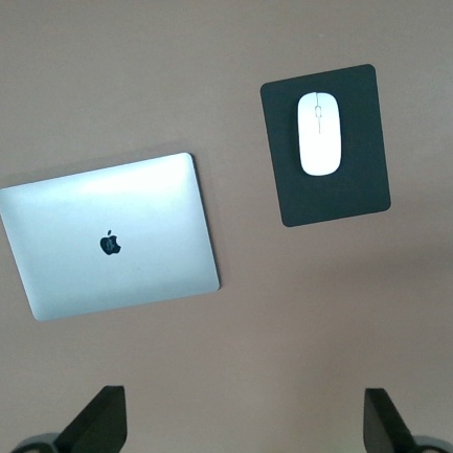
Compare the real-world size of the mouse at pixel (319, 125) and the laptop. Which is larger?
The laptop is the larger one.

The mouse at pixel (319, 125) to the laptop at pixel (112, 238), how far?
Estimated: 13.8 in.

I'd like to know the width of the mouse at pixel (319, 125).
Approximately 2.2 in.

